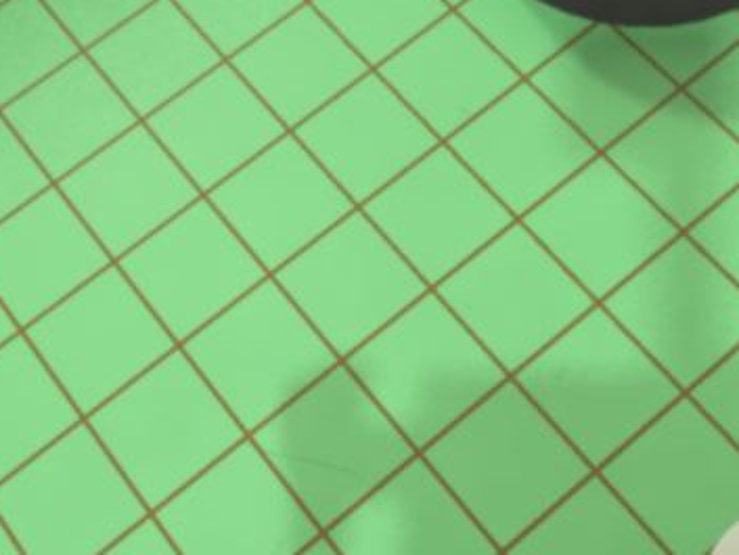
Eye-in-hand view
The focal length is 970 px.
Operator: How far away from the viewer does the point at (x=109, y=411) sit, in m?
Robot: 0.235m
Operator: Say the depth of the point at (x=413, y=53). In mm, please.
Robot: 265mm
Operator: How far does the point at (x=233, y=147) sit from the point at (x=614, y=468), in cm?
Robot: 12.5cm
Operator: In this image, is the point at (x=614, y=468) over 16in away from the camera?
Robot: no
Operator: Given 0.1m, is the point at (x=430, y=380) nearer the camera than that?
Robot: no
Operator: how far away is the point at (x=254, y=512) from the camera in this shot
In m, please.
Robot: 0.227m
